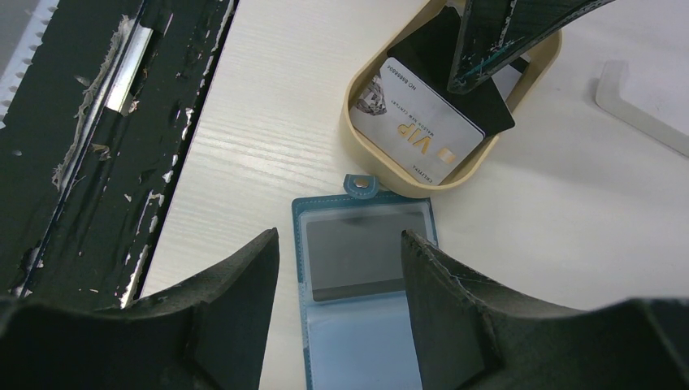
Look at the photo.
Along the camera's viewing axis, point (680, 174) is 30.6 centimetres out.
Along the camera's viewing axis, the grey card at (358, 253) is 24.3 centimetres out.
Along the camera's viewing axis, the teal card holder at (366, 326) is 23.2 centimetres out.
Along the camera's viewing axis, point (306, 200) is 25.0 centimetres out.
